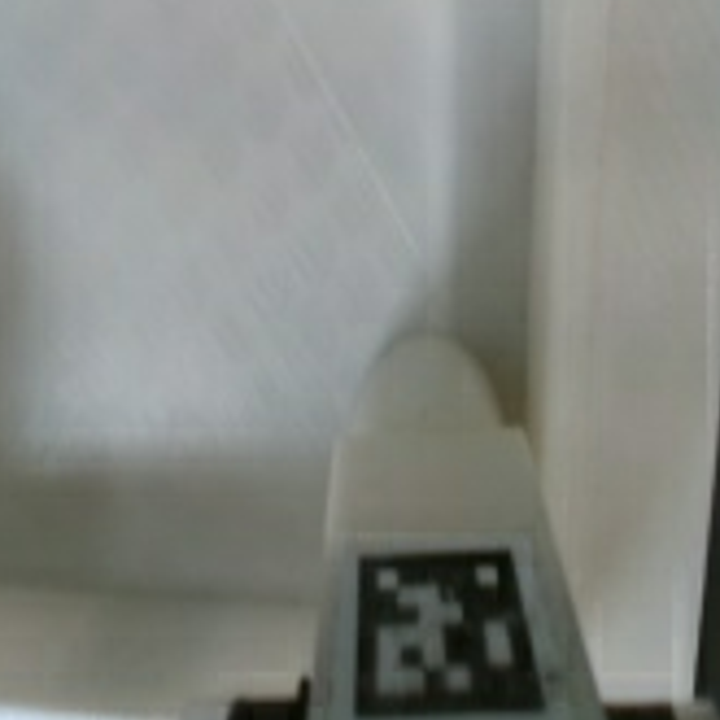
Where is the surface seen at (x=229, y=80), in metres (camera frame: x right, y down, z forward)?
(-0.025, -0.030, 0.133)

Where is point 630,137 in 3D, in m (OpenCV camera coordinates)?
(0.040, -0.019, 0.102)

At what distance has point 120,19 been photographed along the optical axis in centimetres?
13.4

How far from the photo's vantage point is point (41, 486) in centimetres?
15.2

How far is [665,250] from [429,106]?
0.151ft

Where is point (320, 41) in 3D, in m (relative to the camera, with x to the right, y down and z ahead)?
(-0.007, -0.033, 0.130)

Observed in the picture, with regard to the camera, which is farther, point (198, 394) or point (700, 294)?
point (198, 394)

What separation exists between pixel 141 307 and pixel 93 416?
1.8 centimetres

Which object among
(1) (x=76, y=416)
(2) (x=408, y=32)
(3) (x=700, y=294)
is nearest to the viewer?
(3) (x=700, y=294)

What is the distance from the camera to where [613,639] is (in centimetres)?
11.5

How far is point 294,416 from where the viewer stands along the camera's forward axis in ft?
0.469

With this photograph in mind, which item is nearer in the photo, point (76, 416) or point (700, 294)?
point (700, 294)

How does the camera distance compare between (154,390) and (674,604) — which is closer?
(674,604)

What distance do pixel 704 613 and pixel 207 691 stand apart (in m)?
0.102

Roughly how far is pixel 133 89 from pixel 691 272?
0.102 metres

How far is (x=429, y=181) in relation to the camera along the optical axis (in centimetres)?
13.2

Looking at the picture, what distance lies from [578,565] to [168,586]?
0.088 m

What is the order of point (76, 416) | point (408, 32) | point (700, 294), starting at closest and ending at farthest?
point (700, 294) < point (408, 32) < point (76, 416)

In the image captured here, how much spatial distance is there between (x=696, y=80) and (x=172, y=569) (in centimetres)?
11.5

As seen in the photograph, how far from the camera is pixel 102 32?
13.4cm

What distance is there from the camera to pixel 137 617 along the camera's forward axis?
0.147 m

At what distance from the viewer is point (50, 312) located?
0.477 feet

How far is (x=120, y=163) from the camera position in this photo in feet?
0.454
